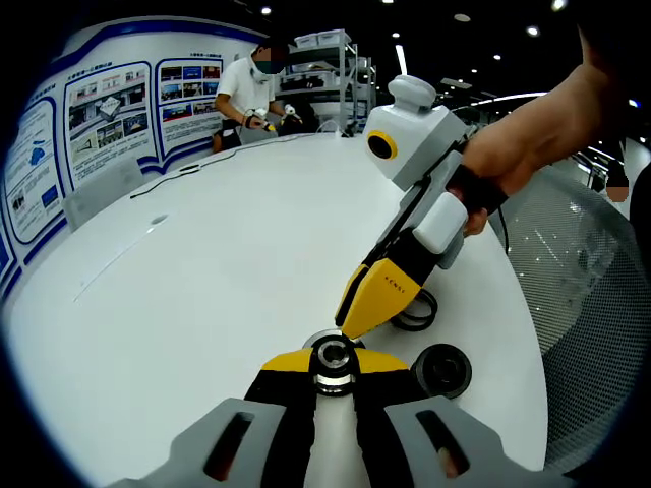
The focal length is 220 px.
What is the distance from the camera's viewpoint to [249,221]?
30.6 cm

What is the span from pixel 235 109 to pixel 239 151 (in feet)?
1.386

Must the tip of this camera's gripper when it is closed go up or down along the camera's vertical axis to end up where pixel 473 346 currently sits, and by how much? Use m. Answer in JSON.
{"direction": "down", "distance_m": 0.020}

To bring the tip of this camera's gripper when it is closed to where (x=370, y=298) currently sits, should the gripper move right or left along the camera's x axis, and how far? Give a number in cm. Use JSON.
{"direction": "right", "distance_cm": 1.9}

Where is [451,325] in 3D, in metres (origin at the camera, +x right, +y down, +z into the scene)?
(0.103, 0.065, 0.153)

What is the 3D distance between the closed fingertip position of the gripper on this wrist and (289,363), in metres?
0.039

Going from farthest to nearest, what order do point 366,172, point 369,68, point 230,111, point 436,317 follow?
point 369,68 → point 230,111 → point 366,172 → point 436,317

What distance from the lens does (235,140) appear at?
1.286 meters

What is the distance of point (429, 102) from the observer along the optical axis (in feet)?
0.405

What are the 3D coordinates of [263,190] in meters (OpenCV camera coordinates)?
(-0.136, -0.121, 0.418)

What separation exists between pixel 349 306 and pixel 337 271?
0.239ft

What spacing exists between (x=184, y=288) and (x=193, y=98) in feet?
8.396

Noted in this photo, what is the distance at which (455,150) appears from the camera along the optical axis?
11.9 centimetres

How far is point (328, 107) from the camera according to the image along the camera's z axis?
7.176 ft

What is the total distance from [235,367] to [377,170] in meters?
0.550

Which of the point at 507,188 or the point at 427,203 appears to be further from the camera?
the point at 507,188

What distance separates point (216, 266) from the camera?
21.9 cm

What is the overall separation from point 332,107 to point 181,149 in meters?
1.799

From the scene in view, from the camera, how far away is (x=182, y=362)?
12.2 centimetres

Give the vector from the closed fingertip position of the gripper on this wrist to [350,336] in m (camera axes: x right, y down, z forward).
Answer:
(0.008, -0.008, 0.002)

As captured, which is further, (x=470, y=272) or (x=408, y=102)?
(x=470, y=272)

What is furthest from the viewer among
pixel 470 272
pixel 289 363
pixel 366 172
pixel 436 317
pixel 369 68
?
pixel 369 68

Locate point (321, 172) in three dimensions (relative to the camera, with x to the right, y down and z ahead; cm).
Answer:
(-2.0, -19.5, 52.1)

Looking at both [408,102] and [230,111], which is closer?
[408,102]

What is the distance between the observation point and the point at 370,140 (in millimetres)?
154

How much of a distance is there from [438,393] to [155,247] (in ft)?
1.247

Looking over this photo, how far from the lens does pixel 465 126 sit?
0.123 metres
